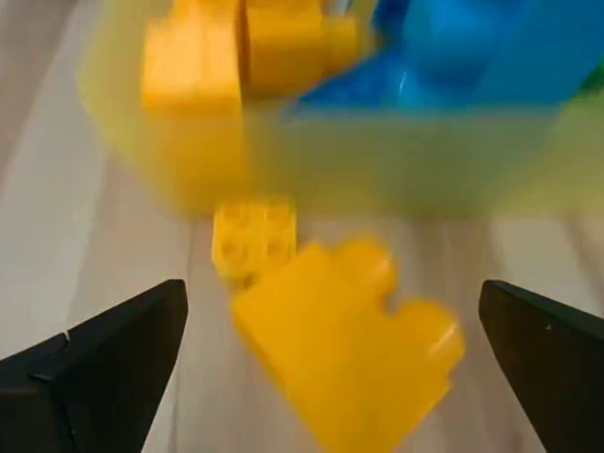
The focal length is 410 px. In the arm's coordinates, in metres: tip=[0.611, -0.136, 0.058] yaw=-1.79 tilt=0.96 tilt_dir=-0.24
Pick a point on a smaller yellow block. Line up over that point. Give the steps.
Smaller yellow block: pixel (254, 237)
Spot straight below the gripper: (330, 333)
Offset right in the picture ≈ -0.027 m
Offset up in the picture ≈ 0.039 m
Picture right, in the arm's axes = (cos(yaw), sin(yaw)) = (cos(-1.79), sin(-1.79)) = (-0.217, -0.976)
Picture up, in the arm's axes = (-sin(yaw), cos(yaw)) = (0.976, -0.217)
Move = offset right * picture right + offset up * picture up = -0.027 * (-0.217, -0.976) + 0.039 * (0.976, -0.217) = (0.044, 0.018) m
Target = tip + move = (0.611, -0.136) + (0.044, 0.018) = (0.655, -0.118) m
Length of the move = sqrt(0.044^2 + 0.018^2) = 0.048 m
Lined up already (within 0.02 m)? 0.048 >= 0.02, so no
